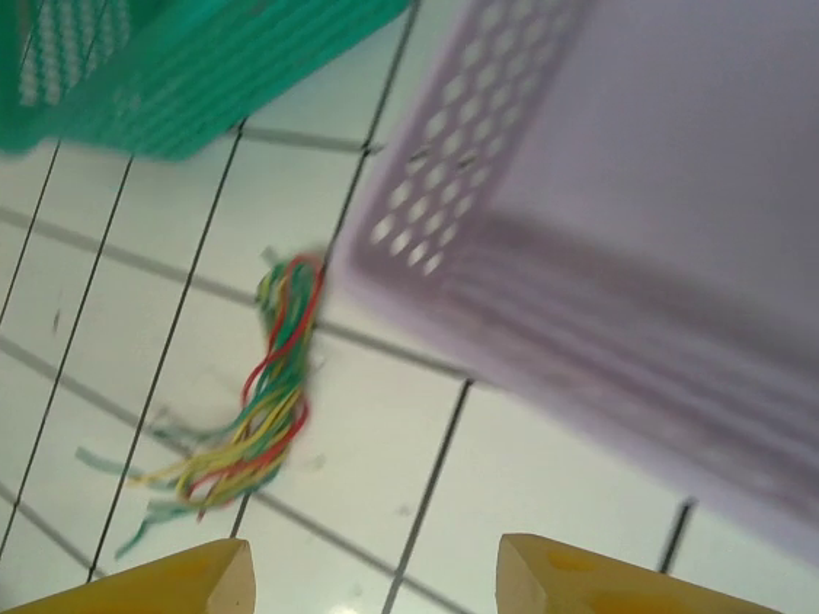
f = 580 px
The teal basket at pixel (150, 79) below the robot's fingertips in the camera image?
No
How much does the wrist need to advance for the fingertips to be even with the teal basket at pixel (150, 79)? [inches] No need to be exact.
Approximately 10 inches
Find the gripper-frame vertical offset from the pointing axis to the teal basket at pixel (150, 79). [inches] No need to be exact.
3 inches up
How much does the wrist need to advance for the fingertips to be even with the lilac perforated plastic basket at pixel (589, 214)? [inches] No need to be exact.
Approximately 7 inches
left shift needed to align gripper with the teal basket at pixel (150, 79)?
Yes
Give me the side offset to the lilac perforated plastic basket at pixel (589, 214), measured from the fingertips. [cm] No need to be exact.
10 centimeters right
